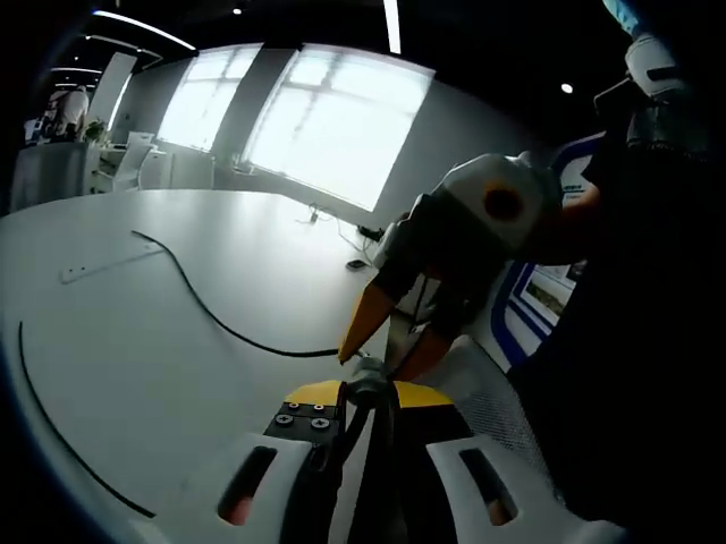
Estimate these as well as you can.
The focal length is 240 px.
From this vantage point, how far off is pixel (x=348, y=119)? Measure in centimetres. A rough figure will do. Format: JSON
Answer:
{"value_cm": 227}
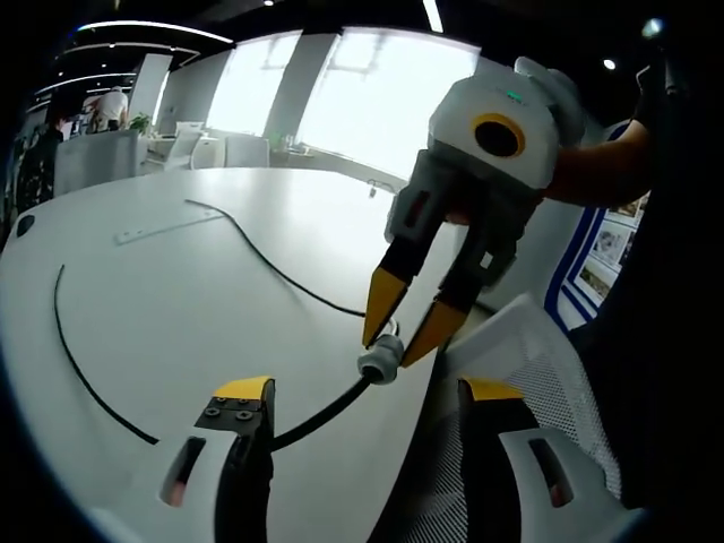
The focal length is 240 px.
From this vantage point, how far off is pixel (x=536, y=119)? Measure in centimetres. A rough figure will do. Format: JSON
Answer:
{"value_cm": 7}
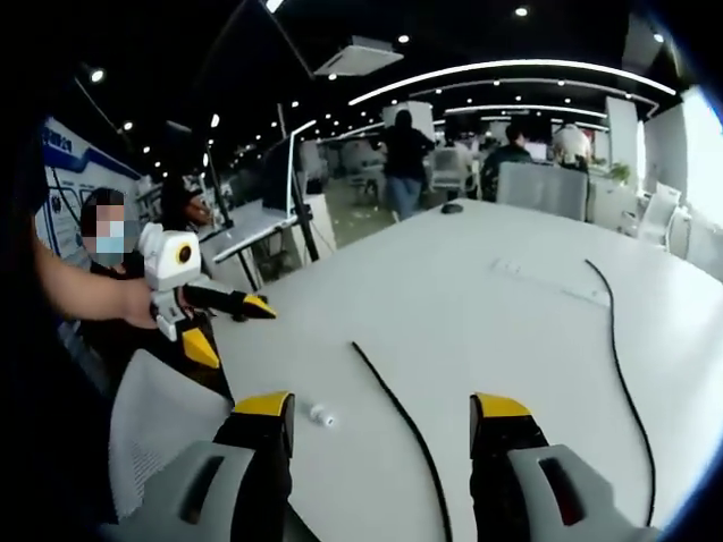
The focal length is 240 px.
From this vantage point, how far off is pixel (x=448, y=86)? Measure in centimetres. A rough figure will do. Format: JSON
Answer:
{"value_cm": 338}
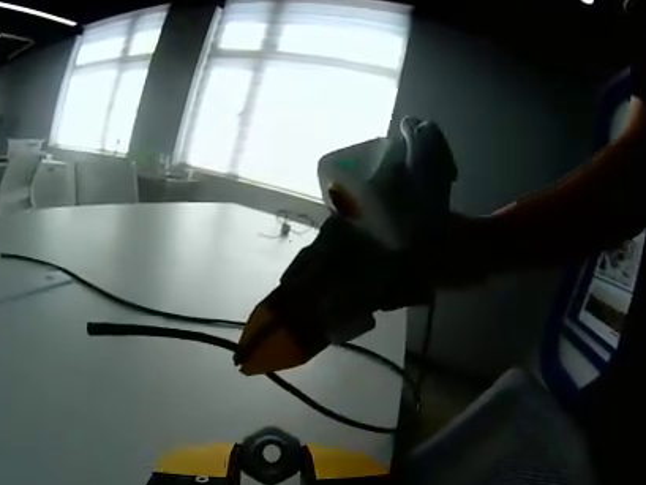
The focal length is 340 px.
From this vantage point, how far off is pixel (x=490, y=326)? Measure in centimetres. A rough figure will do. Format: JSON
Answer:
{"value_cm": 213}
